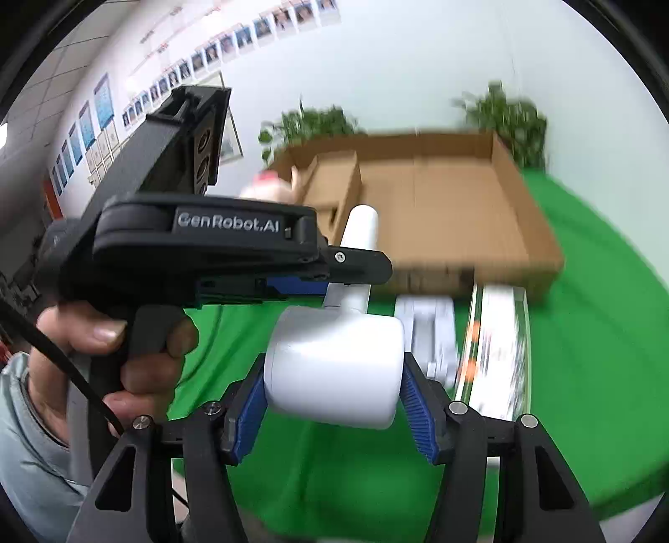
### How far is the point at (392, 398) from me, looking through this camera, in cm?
9.7 cm or so.

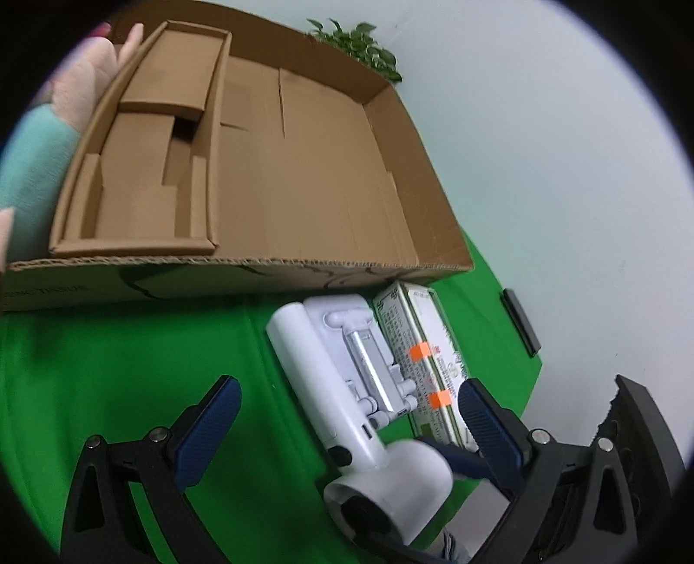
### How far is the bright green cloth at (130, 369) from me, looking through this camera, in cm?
10.9 cm or so.

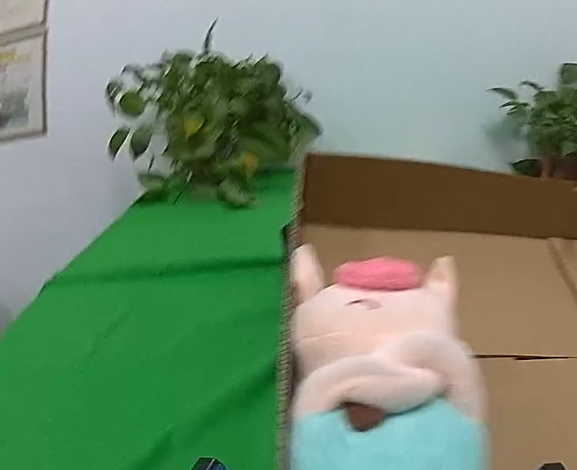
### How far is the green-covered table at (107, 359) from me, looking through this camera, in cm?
42.0 cm or so.

